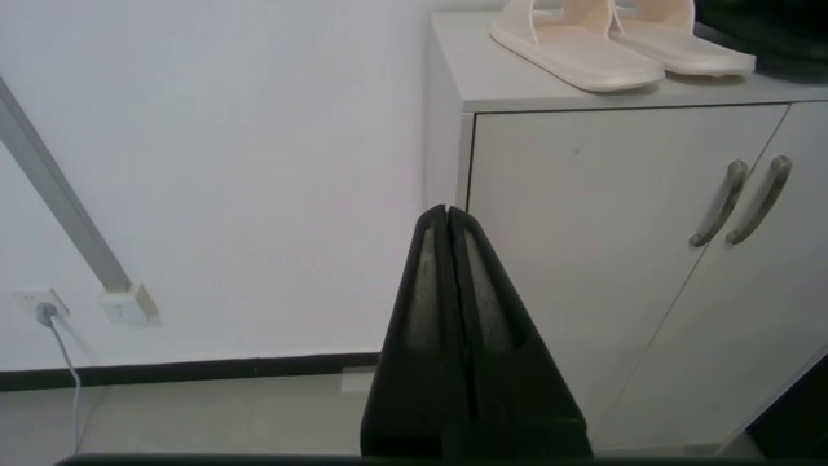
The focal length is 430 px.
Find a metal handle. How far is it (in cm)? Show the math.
Pixel: (780, 166)
Endpoints: (736, 244), (788, 157)
Size in the image = sqrt((788 - 736)**2 + (244 - 157)**2) = 101 px
True size ~ 7.9 cm
Depth = focal length * true size / size in the image = 430 * 7.9 / 101 = 33.6 cm
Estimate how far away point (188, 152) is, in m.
0.55
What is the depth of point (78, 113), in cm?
50.6
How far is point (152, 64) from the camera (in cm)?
47.8
